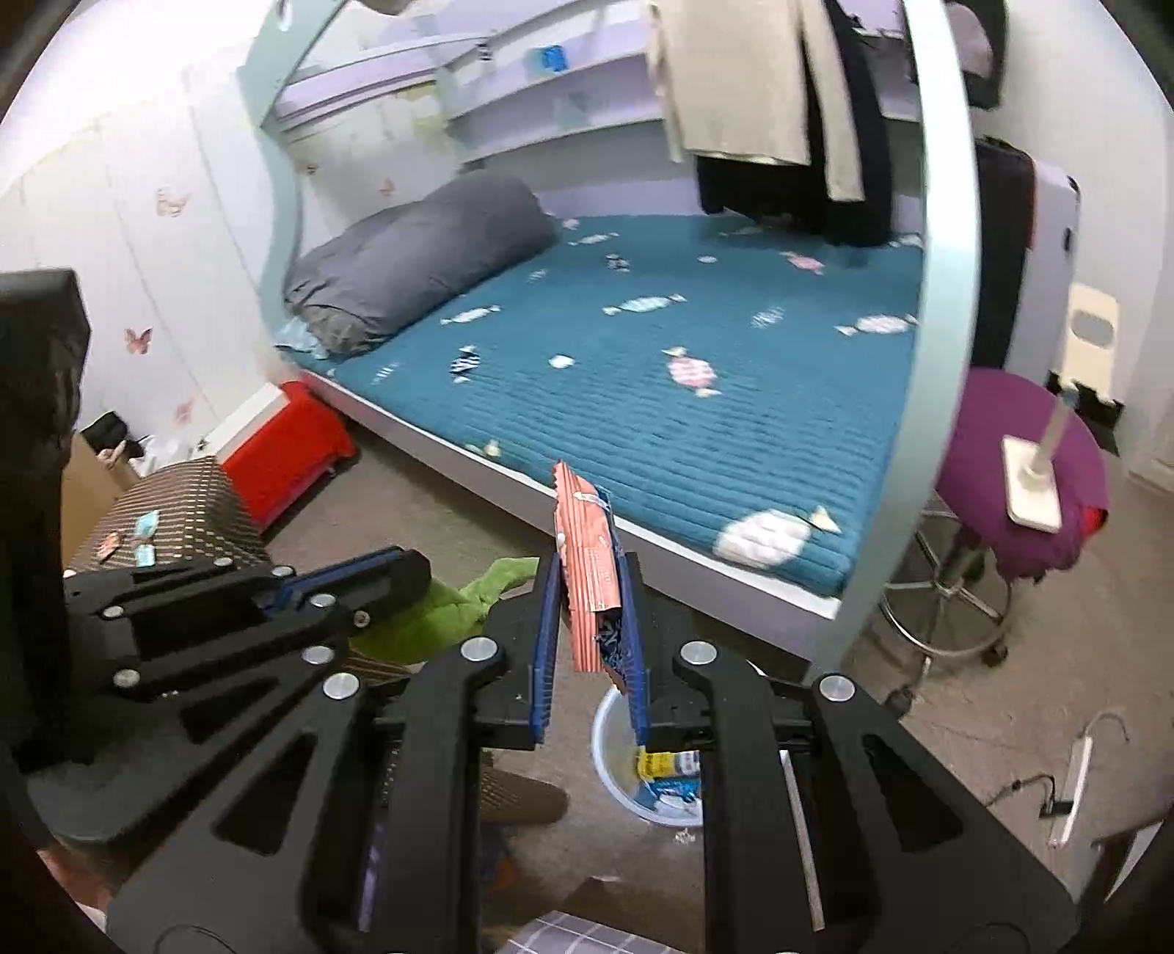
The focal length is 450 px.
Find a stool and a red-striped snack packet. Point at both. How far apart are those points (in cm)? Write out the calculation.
Stool: pixel (980, 422), depth ≈ 40.7 cm
Red-striped snack packet: pixel (580, 518), depth ≈ 12.2 cm
Offset across the image ≈ 49.0 cm
Depth offset = 40.7 − 12.2 = 28.5 cm
Straight-line distance = √(offset across the image² + depth offset²) = √(49.0² + 28.5²) = 56.7 cm
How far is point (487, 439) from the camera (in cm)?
72.1
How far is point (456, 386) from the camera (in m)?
0.88
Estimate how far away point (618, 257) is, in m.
1.22
